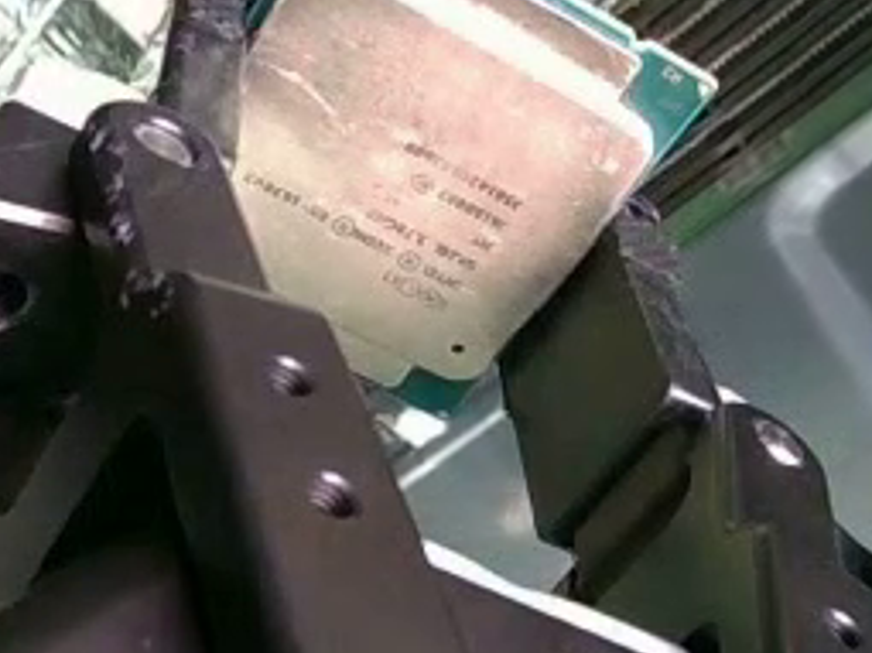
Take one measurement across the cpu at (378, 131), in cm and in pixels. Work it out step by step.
Physical size ≈ 4.1 cm
Edges: (245, 52), (583, 253)
Size in pixels = √((583 - 245)² + (253 - 52)²) = 393 px
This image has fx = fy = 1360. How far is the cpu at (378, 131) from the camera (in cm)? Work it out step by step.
Distance = focal length × physical size / size in pixels = 1360 × 4.1 / 393 = 14.2 cm
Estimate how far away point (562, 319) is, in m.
0.144
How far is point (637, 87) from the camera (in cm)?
14.5
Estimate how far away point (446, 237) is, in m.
0.143
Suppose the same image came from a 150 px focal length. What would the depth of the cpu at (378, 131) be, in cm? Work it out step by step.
Distance = focal length × physical size / size in pixels = 150 × 4.1 / 393 = 1.6 cm
